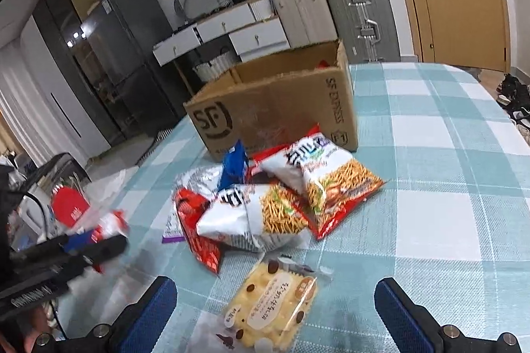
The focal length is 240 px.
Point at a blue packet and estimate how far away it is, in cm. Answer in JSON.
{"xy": [236, 161], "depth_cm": 24.7}
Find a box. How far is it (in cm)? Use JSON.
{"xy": [267, 101], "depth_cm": 26.6}
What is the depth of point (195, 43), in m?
1.422
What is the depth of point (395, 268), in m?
0.183
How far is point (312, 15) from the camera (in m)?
1.128
